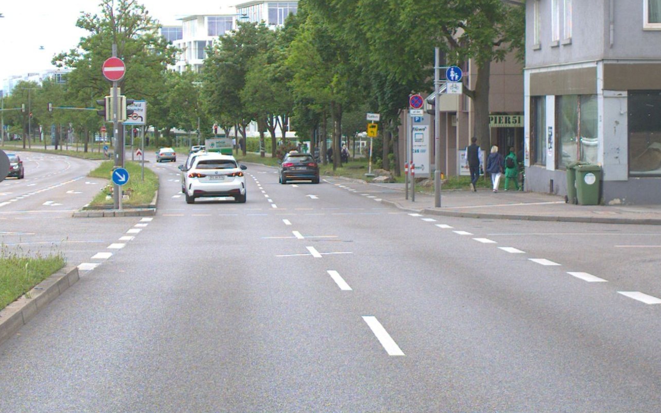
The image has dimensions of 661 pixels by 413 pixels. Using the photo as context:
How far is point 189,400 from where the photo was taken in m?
10.8

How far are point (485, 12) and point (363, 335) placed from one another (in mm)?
49573

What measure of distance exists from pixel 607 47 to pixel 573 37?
17.0 feet

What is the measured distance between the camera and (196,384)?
1161 centimetres

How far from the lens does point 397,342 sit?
561 inches

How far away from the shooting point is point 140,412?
33.9 feet

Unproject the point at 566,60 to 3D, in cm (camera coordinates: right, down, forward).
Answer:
(682, -421, 5103)

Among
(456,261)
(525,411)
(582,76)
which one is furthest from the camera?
(582,76)

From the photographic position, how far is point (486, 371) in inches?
494

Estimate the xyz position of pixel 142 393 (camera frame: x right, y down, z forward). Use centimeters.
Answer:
(-119, 118, 1112)

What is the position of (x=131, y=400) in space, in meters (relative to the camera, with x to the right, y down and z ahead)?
(-1.23, 1.19, 10.84)

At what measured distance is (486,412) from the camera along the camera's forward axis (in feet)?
34.3

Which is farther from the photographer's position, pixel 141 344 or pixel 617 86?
pixel 617 86

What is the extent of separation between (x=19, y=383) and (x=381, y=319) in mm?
5289

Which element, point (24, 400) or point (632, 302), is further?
point (632, 302)

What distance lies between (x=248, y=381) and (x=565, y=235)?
21.3 m

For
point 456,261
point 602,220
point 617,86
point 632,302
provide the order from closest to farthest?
point 632,302 → point 456,261 → point 602,220 → point 617,86

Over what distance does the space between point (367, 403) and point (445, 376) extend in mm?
1397

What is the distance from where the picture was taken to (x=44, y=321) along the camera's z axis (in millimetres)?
15074

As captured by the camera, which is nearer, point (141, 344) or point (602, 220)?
point (141, 344)

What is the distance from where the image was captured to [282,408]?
1048 cm

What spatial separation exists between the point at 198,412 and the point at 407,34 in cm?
5108

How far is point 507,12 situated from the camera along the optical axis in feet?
202
